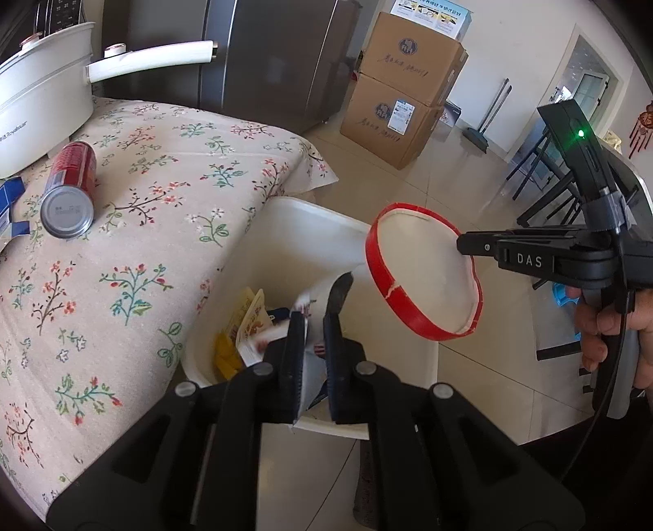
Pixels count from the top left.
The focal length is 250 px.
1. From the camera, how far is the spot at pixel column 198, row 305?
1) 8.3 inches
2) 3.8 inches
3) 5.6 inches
3
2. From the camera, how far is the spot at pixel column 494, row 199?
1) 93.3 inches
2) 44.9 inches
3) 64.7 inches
2
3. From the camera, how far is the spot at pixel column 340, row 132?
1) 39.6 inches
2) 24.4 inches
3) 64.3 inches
1
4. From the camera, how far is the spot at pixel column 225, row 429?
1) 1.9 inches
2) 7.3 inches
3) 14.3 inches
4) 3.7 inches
1
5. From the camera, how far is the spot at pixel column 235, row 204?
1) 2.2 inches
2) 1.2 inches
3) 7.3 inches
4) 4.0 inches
3
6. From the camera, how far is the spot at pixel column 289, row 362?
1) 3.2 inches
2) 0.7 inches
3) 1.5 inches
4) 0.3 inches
1
